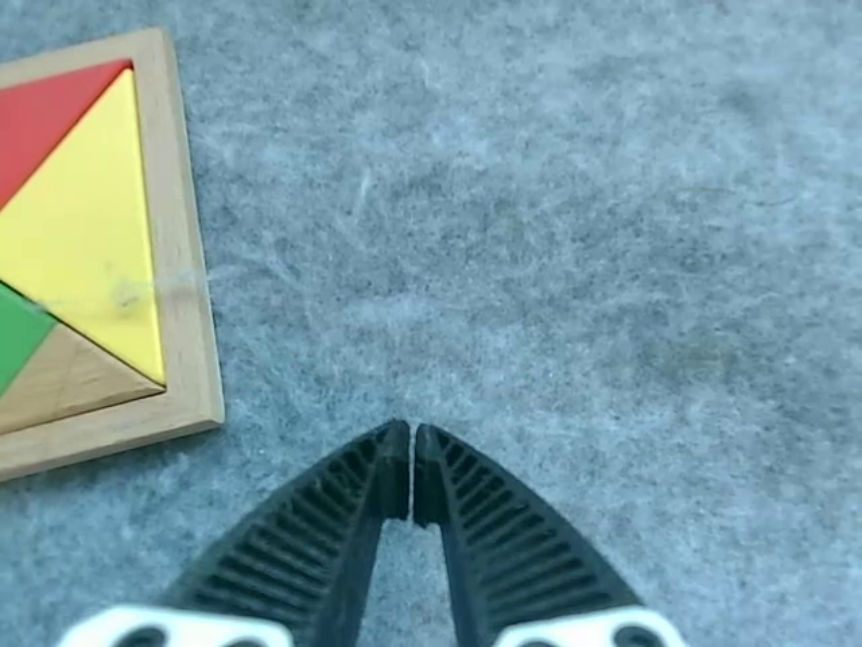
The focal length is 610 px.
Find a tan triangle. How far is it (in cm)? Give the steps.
Position in the image: (70, 378)
Opposite edges: (58, 322), (82, 412)
Apparent size = √((82 - 58)² + (412 - 322)²) = 93 px
Actual size ≈ 2.4 cm
Distance from the camera = focal length × actual size / apparent size = 610 × 2.4 / 93 = 15.7 cm
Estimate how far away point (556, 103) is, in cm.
17.0
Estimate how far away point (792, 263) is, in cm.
15.2
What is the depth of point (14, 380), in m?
0.148
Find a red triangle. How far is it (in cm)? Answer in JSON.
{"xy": [41, 111], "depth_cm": 17.1}
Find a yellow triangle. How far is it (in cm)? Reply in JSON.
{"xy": [76, 252], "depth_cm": 15.7}
